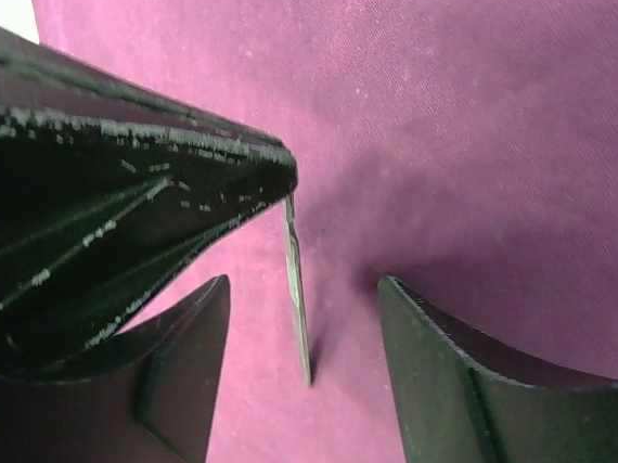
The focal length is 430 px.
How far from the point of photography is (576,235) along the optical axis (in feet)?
0.34

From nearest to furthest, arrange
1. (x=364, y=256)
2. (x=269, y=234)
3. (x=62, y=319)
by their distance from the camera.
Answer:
(x=62, y=319), (x=364, y=256), (x=269, y=234)

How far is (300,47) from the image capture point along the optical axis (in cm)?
15.3

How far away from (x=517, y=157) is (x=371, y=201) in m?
0.05

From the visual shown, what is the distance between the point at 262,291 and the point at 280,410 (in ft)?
0.21

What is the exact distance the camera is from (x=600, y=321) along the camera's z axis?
0.10 meters

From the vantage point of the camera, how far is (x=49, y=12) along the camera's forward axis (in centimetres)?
33.6

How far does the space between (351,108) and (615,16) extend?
0.07 metres

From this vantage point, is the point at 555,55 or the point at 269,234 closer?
the point at 555,55

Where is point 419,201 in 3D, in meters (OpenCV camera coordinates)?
(0.034, -0.009, 0.132)

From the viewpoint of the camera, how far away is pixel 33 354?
8.4cm

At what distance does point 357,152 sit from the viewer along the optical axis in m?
0.15

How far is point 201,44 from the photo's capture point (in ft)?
0.65

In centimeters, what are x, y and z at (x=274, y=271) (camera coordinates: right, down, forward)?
(-1.6, 1.8, 19.4)

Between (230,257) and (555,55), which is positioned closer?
(555,55)

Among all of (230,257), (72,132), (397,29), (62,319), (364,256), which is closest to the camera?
(72,132)

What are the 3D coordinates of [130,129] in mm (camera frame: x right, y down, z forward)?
(-30, -17, 72)

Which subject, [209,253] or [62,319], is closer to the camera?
[62,319]

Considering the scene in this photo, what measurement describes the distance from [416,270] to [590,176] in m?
0.06

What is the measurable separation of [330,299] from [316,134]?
65mm

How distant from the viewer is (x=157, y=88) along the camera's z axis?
235 mm

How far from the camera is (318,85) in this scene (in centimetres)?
15.2

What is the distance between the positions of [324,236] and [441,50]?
78 mm
